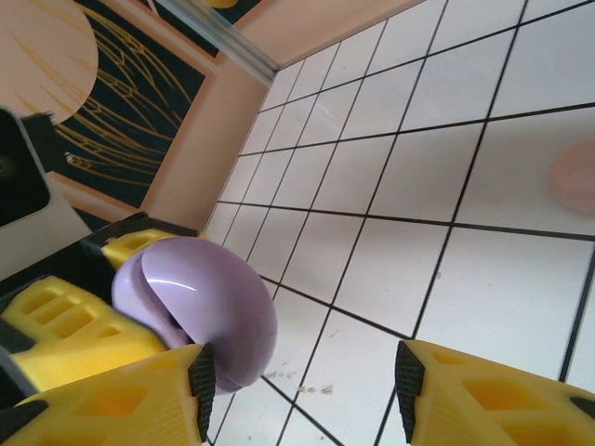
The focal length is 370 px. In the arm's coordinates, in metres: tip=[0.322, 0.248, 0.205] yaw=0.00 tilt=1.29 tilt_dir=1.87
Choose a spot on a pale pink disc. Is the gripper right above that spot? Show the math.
Pale pink disc: pixel (573, 177)
Spot straight below the gripper: below the image
Error right in the image ≈ 0.073 m
Error up in the image ≈ 0.138 m
Image right, in the arm's axes = (cos(yaw), sin(yaw)) = (cos(0.00), sin(0.00)) = (1.000, 0.000)
Image up, in the arm's axes = (-sin(yaw), cos(yaw)) = (0.000, 1.000)
Move = error right × image right + error up × image up = 0.073 × (1.000, 0.000) + 0.138 × (0.000, 1.000) = (0.073, 0.138) m
New position = tip + move = (0.322, 0.248) + (0.073, 0.138) = (0.395, 0.386) m
Length of the move = √(0.073² + 0.138²) = 0.156 m
Lined up (within 0.02 m)? 0.156 ≥ 0.02, so no
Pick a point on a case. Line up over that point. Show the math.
Case: pixel (200, 307)
Spot straight below the gripper: below the image
Error right in the image ≈ -0.012 m
Error up in the image ≈ 0.012 m
Image right, in the arm's axes = (cos(yaw), sin(yaw)) = (cos(0.00), sin(0.00)) = (1.000, 0.000)
Image up, in the arm's axes = (-sin(yaw), cos(yaw)) = (0.000, 1.000)
Move = error right × image right + error up × image up = -0.012 × (1.000, 0.000) + 0.012 × (0.000, 1.000) = (-0.012, 0.012) m
New position = tip + move = (0.322, 0.248) + (-0.012, 0.012) = (0.310, 0.260) m
Length of the move = √((-0.012)² + 0.012²) = 0.017 m
Lined up to begin with (within 0.02 m)? 0.017 < 0.02, so yes
